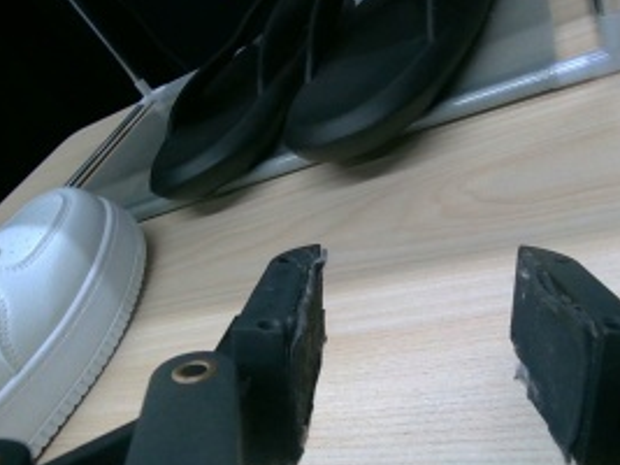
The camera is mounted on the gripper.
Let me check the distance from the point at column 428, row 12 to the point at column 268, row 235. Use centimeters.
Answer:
14.0 centimeters
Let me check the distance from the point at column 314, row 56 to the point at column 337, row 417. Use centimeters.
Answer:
21.5 centimeters
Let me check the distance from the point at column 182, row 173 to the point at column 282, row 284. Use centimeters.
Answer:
22.7 centimeters
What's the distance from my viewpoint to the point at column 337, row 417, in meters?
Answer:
0.164 meters
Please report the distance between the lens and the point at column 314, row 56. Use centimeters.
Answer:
30.3 centimeters
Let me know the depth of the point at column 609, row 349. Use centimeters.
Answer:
6.3 centimeters
